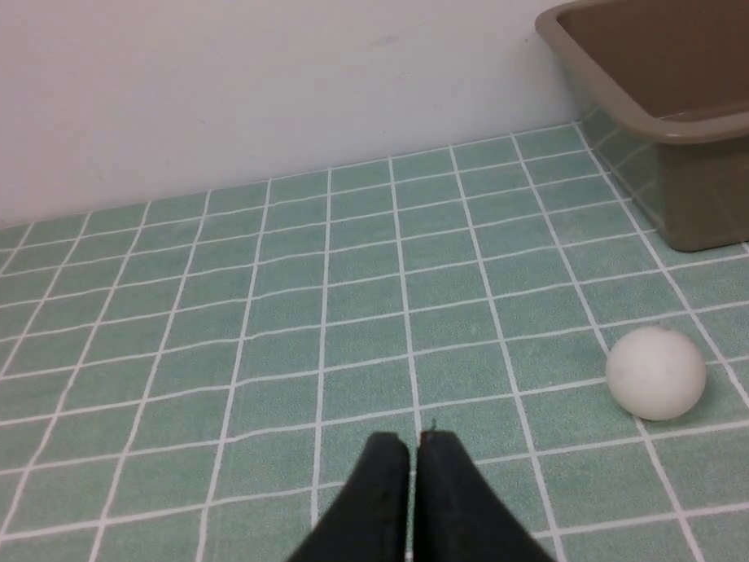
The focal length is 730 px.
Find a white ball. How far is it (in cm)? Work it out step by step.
Location: (654, 363)
Opposite edges: (656, 327), (656, 419)
Apparent span = 419 − 327 = 92 px
True span ≈ 3.9 cm
Distance = focal length × true span ÷ apparent span = 730 × 3.9 ÷ 92 = 30.9 cm
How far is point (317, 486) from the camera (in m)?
0.32
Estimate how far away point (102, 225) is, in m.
0.54
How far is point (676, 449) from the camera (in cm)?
30.2
